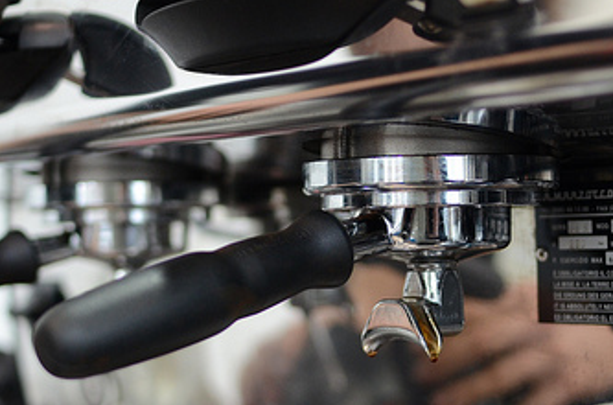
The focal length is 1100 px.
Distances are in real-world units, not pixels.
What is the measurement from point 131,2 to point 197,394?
17.2 inches

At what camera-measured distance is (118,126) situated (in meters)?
0.60

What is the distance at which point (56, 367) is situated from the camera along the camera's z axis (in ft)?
1.40

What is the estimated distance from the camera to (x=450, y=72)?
0.43 metres

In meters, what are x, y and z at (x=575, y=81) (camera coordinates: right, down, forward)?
(0.10, -0.04, 0.40)

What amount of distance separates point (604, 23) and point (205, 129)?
0.76 feet

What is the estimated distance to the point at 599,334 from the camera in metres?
0.66

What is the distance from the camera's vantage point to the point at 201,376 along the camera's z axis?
93cm

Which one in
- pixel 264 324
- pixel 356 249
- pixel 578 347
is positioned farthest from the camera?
pixel 264 324

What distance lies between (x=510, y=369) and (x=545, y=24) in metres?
0.35

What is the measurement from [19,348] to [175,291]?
0.73 meters

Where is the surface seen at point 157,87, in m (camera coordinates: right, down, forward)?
(-0.08, -0.06, 0.57)

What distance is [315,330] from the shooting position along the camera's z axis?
835 mm

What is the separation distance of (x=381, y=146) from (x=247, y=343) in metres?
0.38

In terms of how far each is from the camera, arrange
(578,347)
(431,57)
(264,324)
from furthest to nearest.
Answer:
(264,324)
(578,347)
(431,57)

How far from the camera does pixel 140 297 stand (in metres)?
0.44

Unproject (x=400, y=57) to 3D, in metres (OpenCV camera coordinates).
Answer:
(0.04, -0.06, 0.46)

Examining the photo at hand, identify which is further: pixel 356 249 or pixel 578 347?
pixel 578 347

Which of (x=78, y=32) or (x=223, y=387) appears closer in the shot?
(x=78, y=32)

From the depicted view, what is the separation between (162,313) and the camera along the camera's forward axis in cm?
44

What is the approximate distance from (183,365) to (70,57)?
1.29 feet

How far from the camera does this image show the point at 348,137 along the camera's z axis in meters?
0.56

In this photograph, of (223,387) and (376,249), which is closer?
(376,249)
